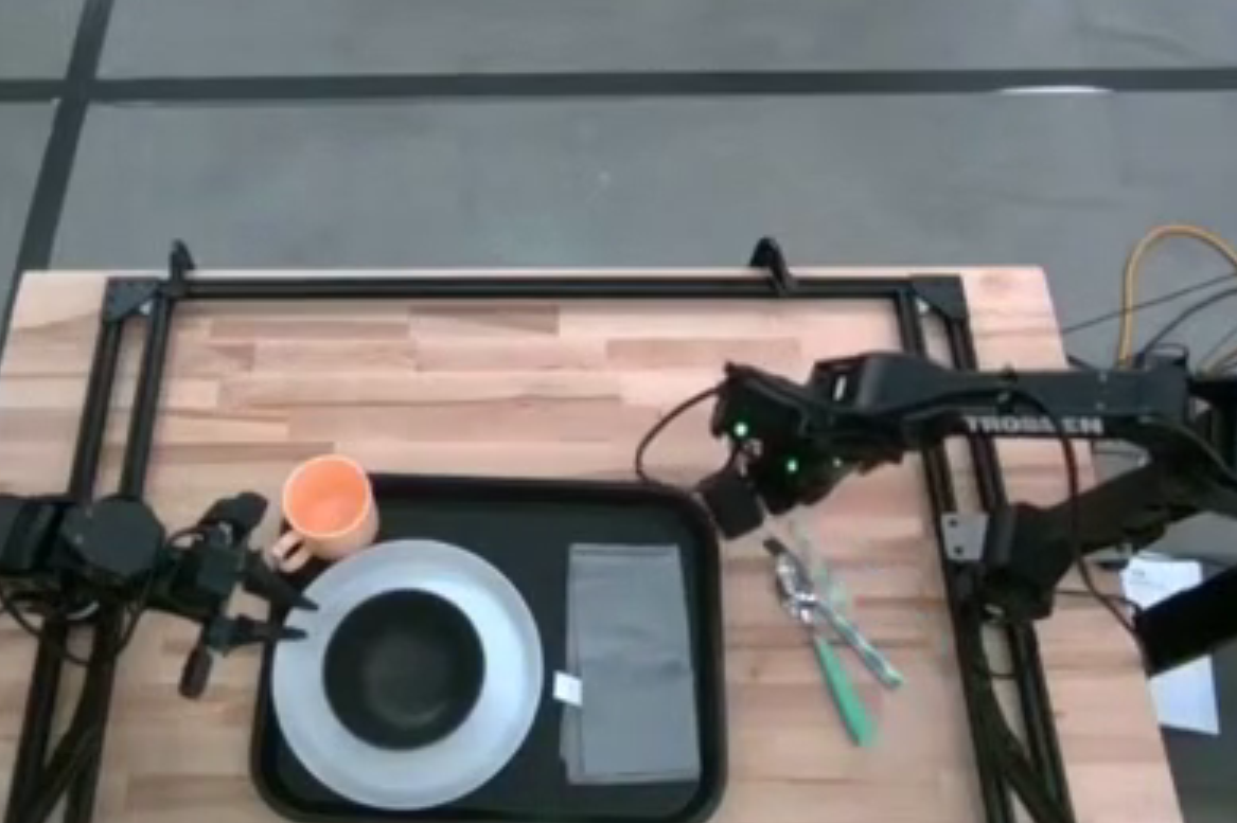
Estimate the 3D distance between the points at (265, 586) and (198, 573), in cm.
9.2
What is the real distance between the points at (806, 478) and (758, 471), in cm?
6.2
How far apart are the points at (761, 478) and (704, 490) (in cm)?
6.2
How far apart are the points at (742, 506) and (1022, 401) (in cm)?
26.8
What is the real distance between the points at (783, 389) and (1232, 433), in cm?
30.4
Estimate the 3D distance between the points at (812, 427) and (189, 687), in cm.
56.0
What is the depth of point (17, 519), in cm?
85.4
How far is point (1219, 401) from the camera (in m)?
0.71
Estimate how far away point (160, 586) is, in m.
0.88
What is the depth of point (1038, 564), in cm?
88.3
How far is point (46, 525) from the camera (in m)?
0.86
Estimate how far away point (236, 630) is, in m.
0.89
